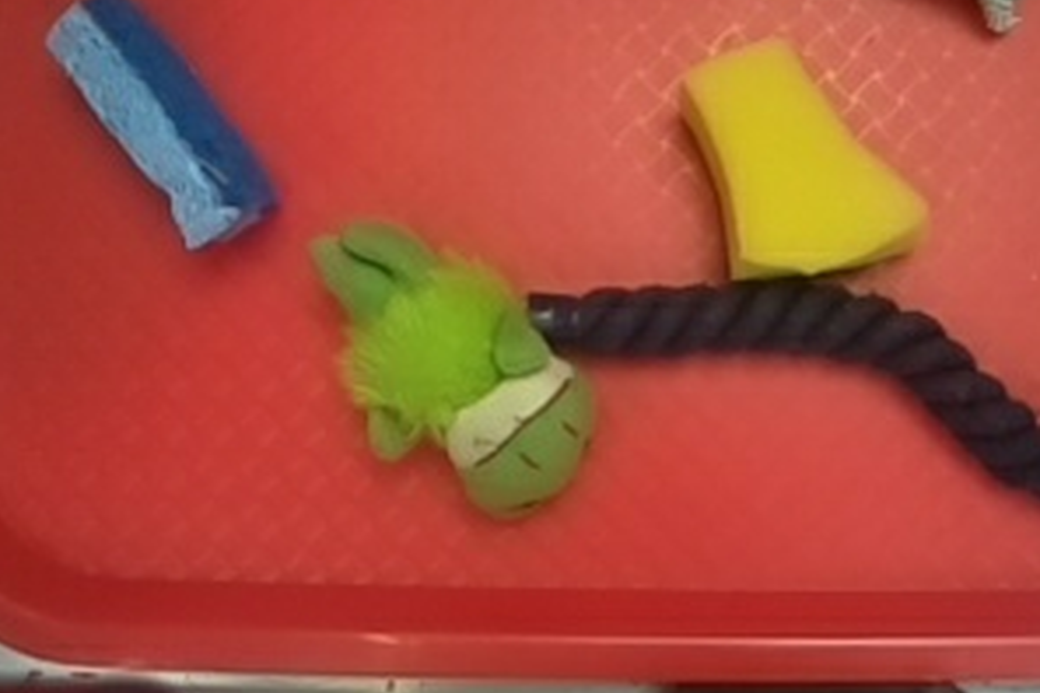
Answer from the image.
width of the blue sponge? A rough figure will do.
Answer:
The blue sponge: about 23 mm.
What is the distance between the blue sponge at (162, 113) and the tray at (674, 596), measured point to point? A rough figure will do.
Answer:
approx 157 mm
